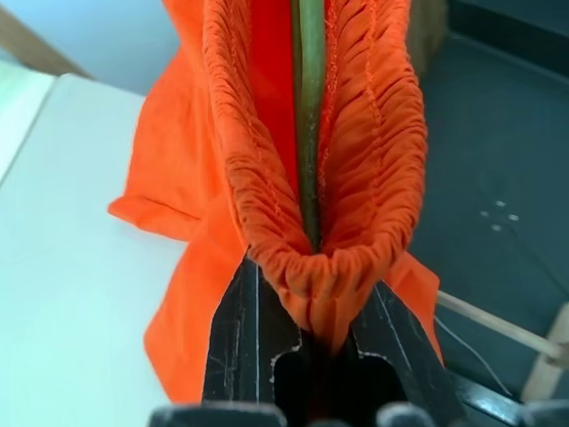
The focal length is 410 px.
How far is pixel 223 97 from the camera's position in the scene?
0.076 m

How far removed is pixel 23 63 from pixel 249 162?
61.9 cm

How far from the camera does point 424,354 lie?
6.1cm

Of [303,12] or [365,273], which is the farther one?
[303,12]

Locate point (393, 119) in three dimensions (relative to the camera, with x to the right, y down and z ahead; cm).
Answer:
(2.0, -1.7, 7.6)

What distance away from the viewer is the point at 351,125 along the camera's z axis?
0.082 m

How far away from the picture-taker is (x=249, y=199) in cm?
6.6

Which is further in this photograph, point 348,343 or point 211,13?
point 211,13

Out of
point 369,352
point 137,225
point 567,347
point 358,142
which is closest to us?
point 369,352

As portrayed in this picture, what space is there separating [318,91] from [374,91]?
0.043 feet

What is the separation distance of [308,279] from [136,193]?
288mm

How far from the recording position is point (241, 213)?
0.065 meters

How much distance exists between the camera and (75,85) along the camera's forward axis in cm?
49.3

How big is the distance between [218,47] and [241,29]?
0.015 metres

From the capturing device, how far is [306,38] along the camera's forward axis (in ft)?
0.296

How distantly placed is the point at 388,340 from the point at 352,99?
0.048 metres

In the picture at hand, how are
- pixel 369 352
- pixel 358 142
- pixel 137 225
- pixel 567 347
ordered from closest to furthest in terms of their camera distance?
pixel 369 352 → pixel 358 142 → pixel 137 225 → pixel 567 347

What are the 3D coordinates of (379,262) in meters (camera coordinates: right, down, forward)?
(0.014, 0.007, 0.060)

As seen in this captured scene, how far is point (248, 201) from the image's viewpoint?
0.066m

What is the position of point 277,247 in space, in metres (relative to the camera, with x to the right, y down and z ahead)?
(-0.001, 0.005, 0.061)

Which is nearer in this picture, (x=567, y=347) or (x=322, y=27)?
(x=322, y=27)

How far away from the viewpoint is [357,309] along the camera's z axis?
6.3 centimetres
